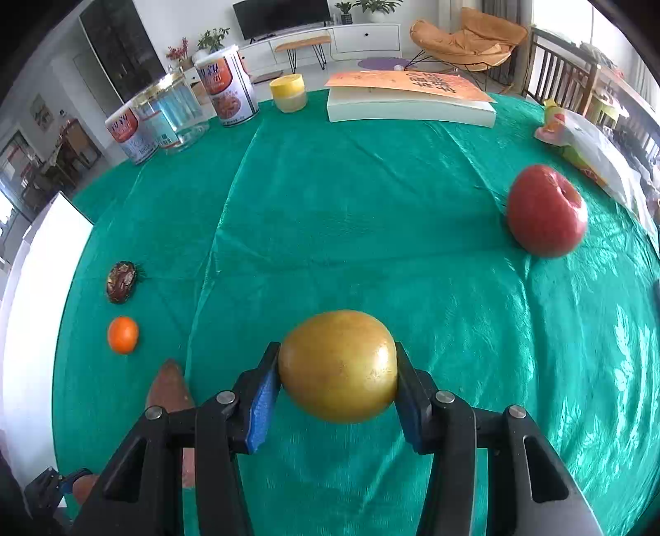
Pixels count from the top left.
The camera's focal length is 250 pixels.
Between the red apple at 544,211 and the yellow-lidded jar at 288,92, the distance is 31.9 cm.
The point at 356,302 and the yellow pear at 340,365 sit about 7.5 cm from each other.
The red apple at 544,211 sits 11.8 cm from the camera.
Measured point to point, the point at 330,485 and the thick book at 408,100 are 35.0 cm apart.
